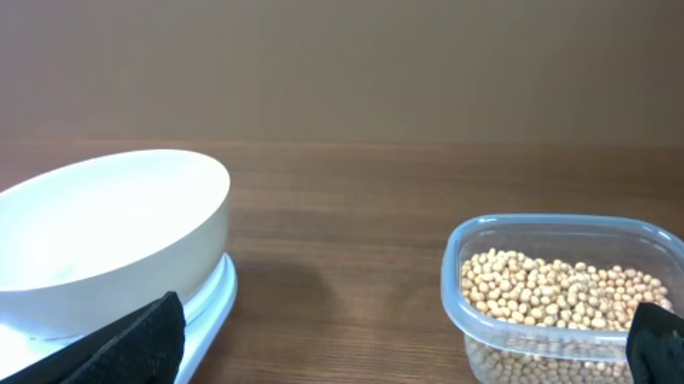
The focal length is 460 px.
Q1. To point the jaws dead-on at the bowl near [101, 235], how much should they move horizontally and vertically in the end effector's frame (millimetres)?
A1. Left 245 millimeters, down 138 millimeters

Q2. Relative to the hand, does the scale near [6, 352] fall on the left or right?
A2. Left

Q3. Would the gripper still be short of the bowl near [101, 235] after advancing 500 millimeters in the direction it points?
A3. No

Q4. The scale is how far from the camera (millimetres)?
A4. 300 millimeters

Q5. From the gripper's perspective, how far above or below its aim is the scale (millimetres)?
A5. Down 172 millimeters

